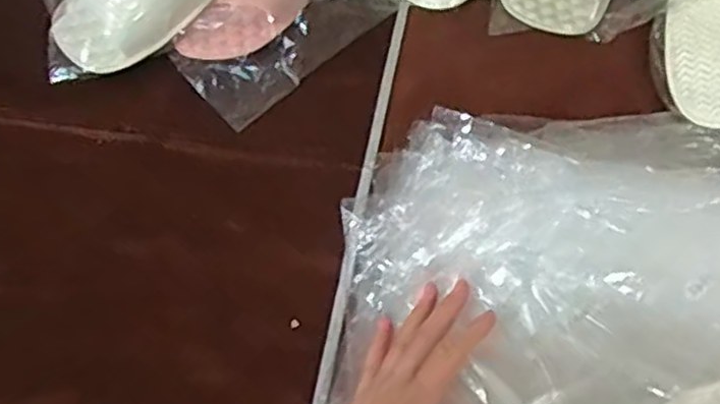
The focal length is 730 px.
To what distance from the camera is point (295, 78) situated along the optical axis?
0.646 m

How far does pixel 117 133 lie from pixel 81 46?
91 mm

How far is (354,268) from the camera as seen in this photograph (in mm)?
548

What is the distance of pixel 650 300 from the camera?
48.7 cm

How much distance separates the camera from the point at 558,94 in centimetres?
62.3

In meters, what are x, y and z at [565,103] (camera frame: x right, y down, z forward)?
(0.180, -0.086, 0.621)

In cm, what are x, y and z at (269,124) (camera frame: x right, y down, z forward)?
(-7.7, -6.7, 62.8)

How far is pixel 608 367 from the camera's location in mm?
484

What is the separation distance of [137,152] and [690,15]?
0.485 m

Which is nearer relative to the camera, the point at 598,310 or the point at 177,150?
the point at 598,310

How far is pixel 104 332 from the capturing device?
1.842 ft

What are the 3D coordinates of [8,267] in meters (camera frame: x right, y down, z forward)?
(-0.270, 0.049, 0.597)

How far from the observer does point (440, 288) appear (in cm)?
52.2

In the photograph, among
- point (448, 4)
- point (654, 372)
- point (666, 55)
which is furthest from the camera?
point (448, 4)

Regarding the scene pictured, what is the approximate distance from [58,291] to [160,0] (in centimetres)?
25.1

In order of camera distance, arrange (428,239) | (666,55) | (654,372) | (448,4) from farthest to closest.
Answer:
(448,4) → (666,55) → (428,239) → (654,372)

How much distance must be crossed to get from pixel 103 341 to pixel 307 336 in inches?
5.83

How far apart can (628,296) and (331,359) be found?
0.212 metres

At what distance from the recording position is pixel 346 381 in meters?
0.517

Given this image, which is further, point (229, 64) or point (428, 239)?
point (229, 64)

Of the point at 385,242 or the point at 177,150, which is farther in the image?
the point at 177,150

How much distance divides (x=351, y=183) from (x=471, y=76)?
145 millimetres

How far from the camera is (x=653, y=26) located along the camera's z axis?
24.12 inches
